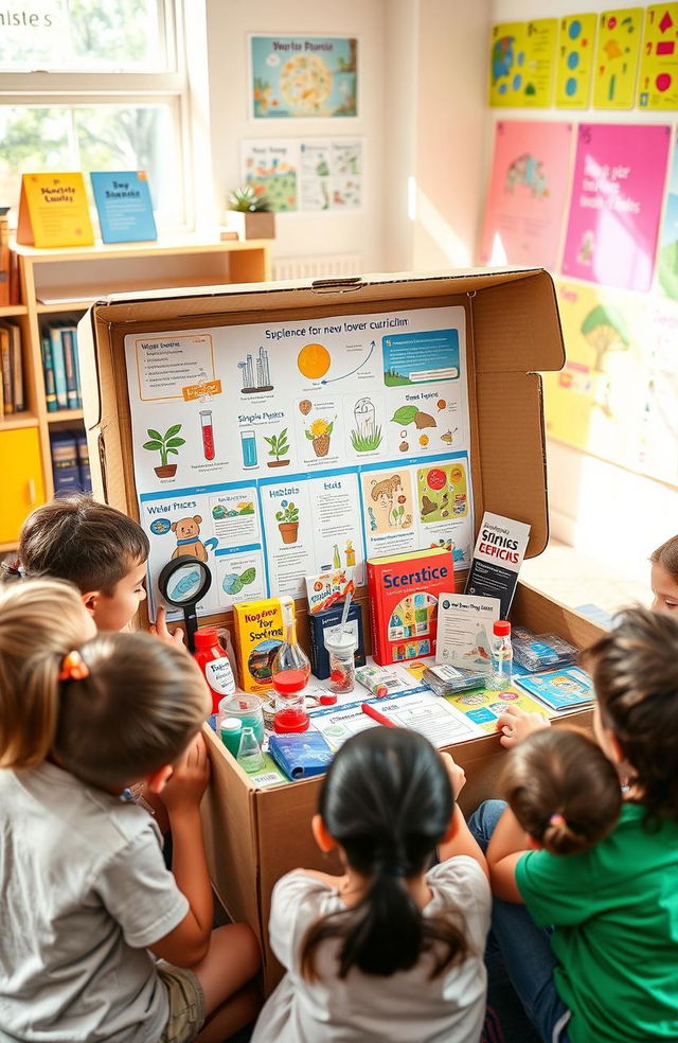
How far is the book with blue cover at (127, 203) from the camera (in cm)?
352.0
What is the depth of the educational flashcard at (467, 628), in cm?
192.1
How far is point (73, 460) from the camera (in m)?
3.545
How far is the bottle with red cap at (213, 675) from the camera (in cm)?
172.9
